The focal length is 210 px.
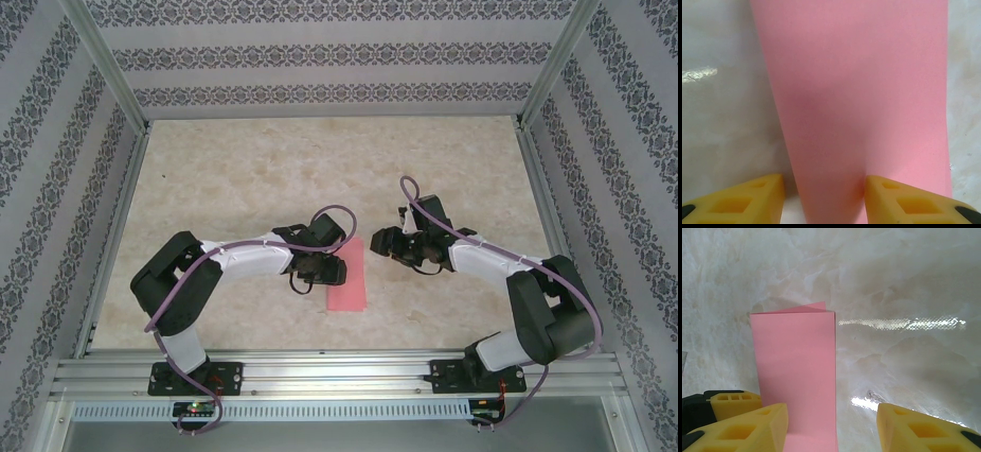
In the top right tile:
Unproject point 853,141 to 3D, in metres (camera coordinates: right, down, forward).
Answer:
(0.010, 0.014, 0.098)

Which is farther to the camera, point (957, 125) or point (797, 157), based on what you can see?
point (957, 125)

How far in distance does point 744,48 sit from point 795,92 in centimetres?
2.5

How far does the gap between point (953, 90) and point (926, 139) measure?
3.0 centimetres

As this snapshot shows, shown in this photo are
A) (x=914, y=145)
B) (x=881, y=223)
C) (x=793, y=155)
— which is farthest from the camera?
(x=914, y=145)

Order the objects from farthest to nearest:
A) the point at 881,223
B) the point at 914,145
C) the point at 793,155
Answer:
the point at 914,145 → the point at 793,155 → the point at 881,223

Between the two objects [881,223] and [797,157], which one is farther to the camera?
[797,157]

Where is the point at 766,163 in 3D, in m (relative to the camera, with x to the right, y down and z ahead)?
(-0.028, 0.023, 0.091)

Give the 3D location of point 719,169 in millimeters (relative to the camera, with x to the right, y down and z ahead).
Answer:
(-46, 24, 85)

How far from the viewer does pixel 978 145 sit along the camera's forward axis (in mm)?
134

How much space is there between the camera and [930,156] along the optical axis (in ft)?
0.39

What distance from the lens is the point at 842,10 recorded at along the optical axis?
0.08m

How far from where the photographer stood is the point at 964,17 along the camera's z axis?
106 mm

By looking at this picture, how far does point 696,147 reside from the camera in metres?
0.08

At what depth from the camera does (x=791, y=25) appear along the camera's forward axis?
7.7cm

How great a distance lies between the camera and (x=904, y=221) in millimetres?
58

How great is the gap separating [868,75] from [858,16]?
0.03 m

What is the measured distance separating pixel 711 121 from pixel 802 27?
0.163ft

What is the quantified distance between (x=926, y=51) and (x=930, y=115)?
33 mm

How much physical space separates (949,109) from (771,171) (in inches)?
3.89

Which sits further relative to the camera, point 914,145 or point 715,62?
point 914,145

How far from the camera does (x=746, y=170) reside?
88 mm

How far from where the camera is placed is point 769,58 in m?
0.08
